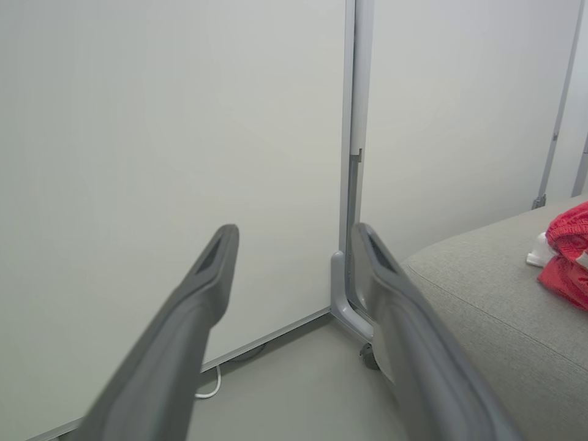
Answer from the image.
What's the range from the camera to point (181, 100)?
Roughly 49.5 cm from the viewpoint.
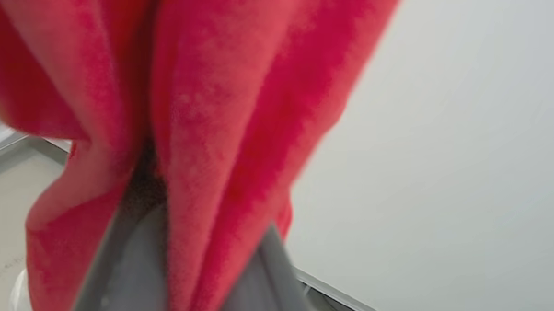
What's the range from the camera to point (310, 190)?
Roughly 68.7 cm from the viewpoint.
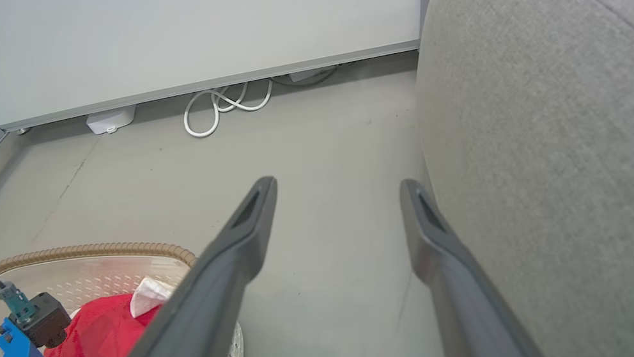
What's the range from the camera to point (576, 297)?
Roughly 10.9 cm from the viewpoint.
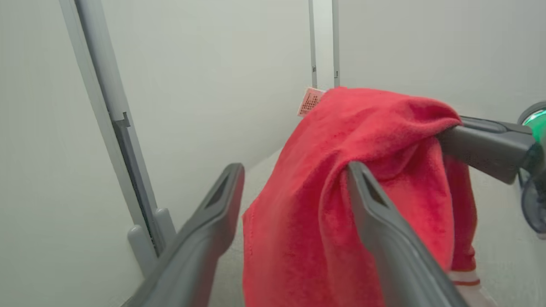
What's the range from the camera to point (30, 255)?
Roughly 50.7 cm from the viewpoint.
